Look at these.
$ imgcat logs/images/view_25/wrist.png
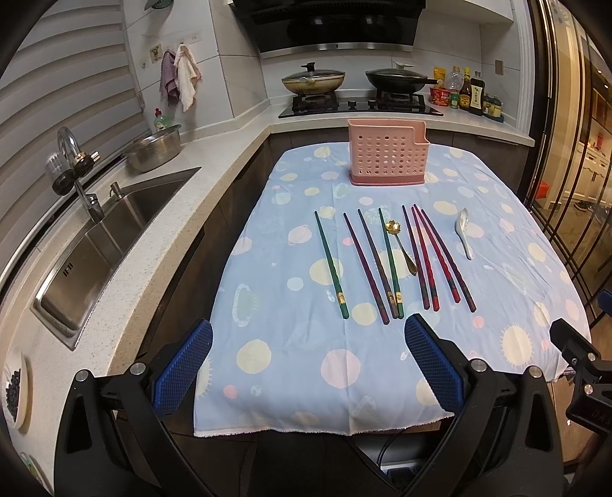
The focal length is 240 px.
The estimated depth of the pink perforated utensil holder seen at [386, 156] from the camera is 47.1 cm.
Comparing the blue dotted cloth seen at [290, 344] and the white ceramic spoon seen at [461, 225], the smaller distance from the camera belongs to the blue dotted cloth.
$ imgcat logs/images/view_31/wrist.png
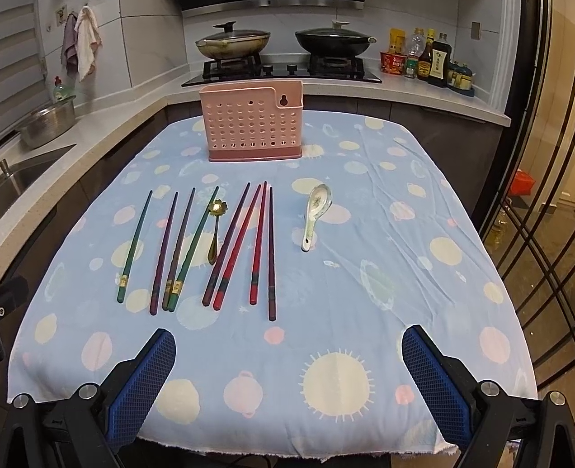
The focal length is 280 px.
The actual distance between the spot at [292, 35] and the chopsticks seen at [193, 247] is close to 132.7 cm.
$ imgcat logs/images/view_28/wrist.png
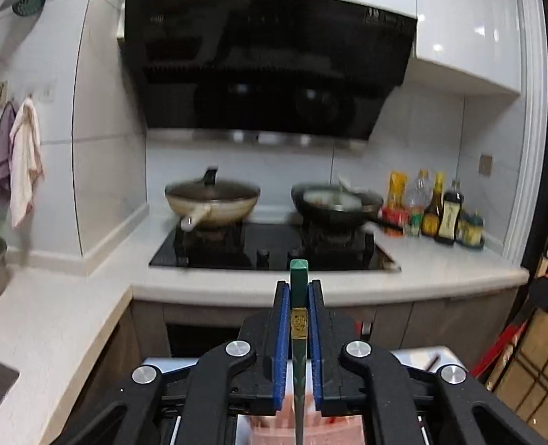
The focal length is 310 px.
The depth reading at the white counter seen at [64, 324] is 52.1 cm.
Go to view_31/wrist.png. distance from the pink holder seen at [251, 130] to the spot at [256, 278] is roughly 30.6 cm
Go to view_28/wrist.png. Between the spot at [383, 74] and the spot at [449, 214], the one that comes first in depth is the spot at [383, 74].
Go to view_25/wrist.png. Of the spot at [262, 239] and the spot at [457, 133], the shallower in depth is the spot at [262, 239].
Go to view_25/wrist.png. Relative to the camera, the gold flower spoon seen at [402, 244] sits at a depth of 37.7 cm.
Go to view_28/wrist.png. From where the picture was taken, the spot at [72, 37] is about 53.5 cm away.
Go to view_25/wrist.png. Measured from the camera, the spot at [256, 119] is 100.8 cm away.
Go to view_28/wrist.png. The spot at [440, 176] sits 112.9 cm from the camera.
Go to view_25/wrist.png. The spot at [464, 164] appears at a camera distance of 57.6 cm.
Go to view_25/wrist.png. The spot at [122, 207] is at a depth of 62.9 cm.
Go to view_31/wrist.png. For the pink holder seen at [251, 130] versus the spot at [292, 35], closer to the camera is the pink holder seen at [251, 130].
